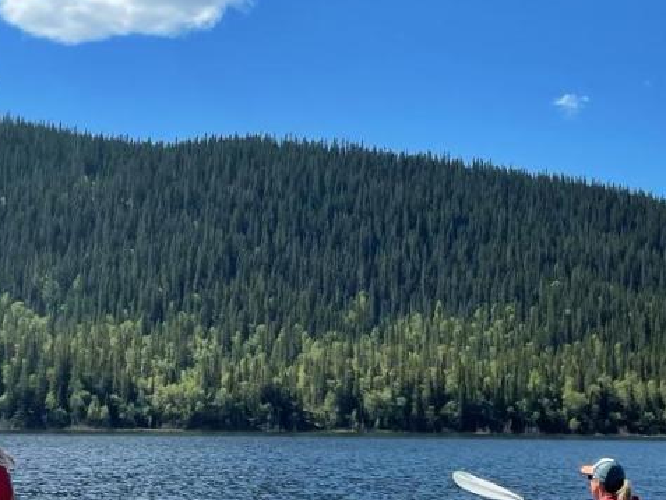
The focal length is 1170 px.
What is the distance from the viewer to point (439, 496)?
212 ft

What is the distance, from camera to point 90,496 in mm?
60059

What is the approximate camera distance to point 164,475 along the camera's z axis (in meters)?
77.8

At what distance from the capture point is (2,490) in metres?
40.9

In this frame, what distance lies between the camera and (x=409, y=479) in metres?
78.4
